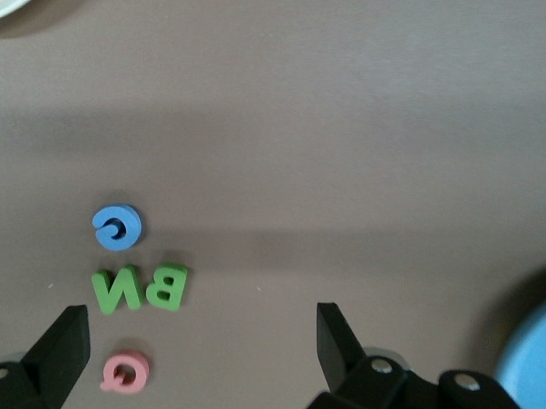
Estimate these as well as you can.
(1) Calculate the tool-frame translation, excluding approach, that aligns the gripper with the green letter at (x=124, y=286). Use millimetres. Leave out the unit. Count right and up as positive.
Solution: [-61, -34]
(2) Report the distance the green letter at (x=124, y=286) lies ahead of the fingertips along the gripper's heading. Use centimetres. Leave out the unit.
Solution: 10.4
